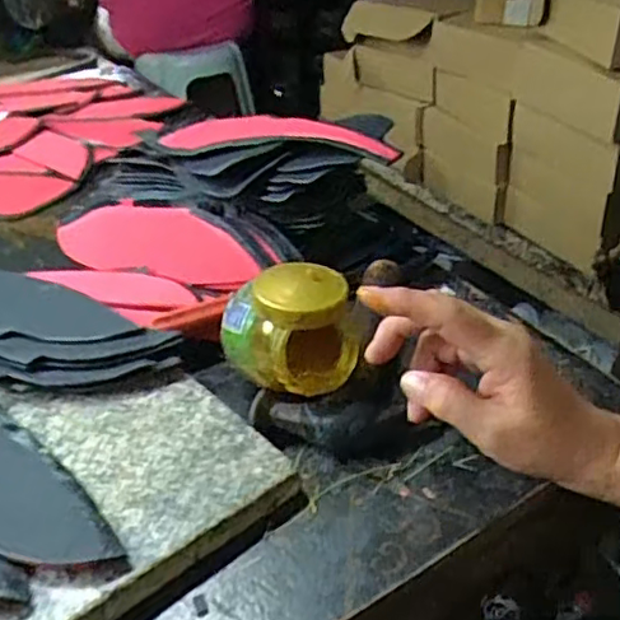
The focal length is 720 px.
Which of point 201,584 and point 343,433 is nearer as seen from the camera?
point 201,584

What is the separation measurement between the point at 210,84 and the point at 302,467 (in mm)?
1795

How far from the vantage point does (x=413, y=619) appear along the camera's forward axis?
414 millimetres

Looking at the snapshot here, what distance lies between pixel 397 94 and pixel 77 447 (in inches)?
40.74

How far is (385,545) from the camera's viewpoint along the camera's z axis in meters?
0.368

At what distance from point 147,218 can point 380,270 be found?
0.202 m

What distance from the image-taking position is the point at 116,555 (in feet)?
1.141

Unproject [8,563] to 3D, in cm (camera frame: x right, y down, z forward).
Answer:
(-14.1, 11.9, 34.3)

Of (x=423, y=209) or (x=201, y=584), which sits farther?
(x=423, y=209)

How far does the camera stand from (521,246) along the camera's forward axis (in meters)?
1.136

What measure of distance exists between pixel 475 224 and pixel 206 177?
2.483ft

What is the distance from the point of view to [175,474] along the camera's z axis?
15.59 inches

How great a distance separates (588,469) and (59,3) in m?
2.015

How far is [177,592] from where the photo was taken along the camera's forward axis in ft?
1.170

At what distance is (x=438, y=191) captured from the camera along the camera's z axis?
51.29 inches

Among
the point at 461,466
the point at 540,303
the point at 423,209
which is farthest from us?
the point at 423,209

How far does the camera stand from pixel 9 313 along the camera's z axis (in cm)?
49.3

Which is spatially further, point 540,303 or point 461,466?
point 540,303

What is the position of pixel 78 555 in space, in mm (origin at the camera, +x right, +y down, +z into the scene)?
(-109, 116, 345)

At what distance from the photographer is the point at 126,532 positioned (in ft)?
1.195

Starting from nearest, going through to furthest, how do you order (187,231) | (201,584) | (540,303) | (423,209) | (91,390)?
(201,584) → (91,390) → (187,231) → (540,303) → (423,209)

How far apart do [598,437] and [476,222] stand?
899 mm

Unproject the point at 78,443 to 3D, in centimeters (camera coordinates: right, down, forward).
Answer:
(-13.4, 7.7, 42.1)
